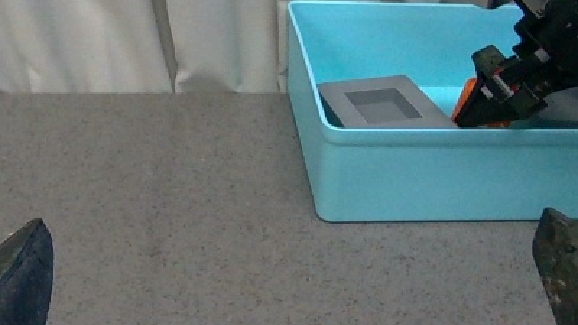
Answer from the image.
end effector lateral offset to the box at [372, 175] - right: 99 millimeters
the box at [372, 175] along-axis offset from the jaw tips - 290 millimeters
